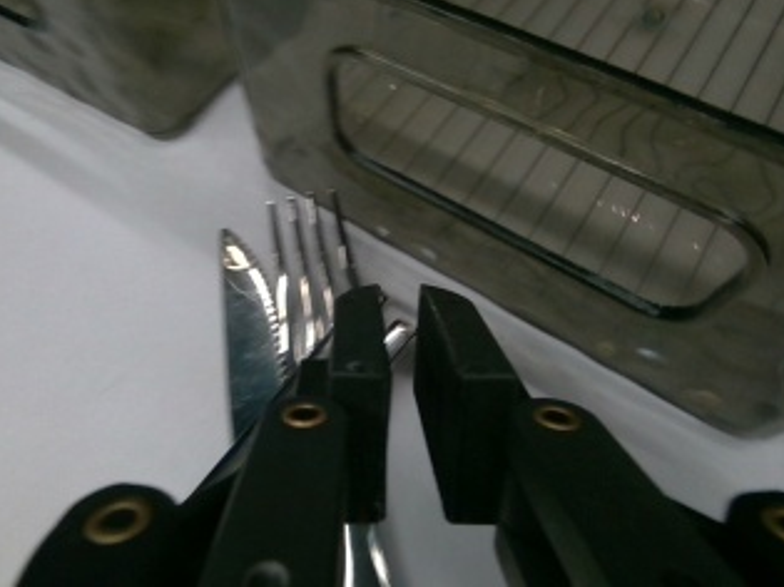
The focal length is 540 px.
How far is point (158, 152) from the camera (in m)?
0.176
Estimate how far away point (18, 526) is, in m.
0.126
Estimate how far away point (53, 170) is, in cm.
17.7
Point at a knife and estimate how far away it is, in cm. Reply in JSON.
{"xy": [257, 364], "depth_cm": 13.9}
